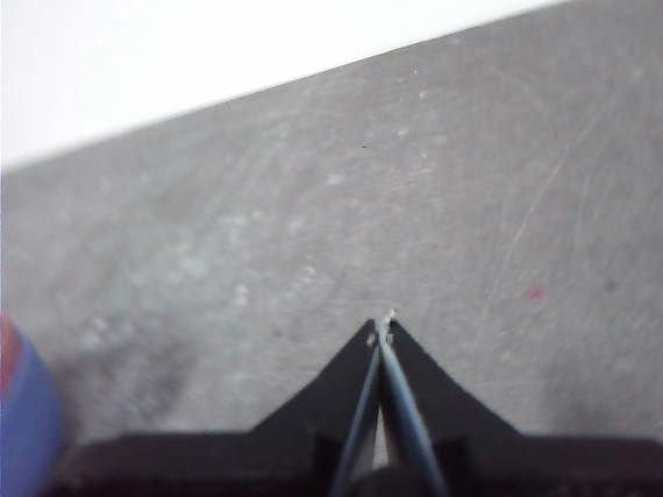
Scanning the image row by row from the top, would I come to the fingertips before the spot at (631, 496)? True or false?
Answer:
true
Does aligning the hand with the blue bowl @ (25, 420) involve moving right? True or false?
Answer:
false
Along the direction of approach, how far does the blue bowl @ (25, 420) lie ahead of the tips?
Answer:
8.0 cm
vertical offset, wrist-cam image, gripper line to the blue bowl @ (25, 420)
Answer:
9.8 cm down
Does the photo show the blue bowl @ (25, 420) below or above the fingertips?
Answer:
below
